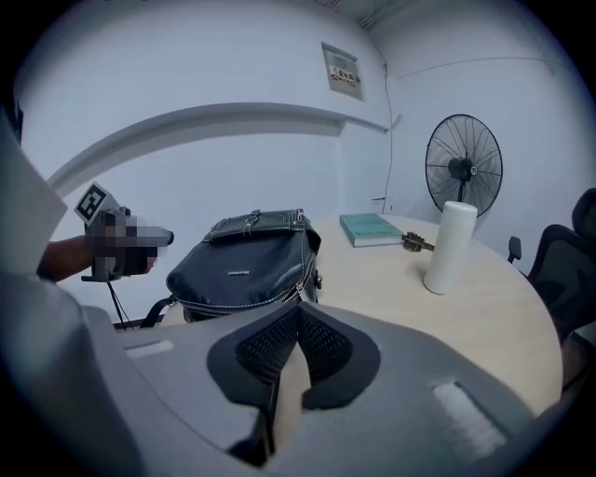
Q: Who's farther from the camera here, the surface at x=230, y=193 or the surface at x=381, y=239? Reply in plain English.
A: The surface at x=230, y=193 is more distant.
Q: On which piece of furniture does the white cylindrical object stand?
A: The white cylindrical object stands on the light-coloured table.
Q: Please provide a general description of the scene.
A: The photograph shows an indoor room with pale walls and a light wooden table holding a dark bag, a teal book and a white cylindrical object. A black fan and a dark chair are visible on the right, while a hand holding a device appears on the left. The jaws of a gripper are in the foreground.
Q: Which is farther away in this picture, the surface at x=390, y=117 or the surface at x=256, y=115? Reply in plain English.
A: The surface at x=390, y=117, I'd say.
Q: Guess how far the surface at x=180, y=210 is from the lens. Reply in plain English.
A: Around 74.1 cm.
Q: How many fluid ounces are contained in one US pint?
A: 16 US fluid ounces.
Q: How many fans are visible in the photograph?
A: One fan.
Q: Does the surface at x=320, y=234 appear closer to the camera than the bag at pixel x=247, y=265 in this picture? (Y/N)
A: N
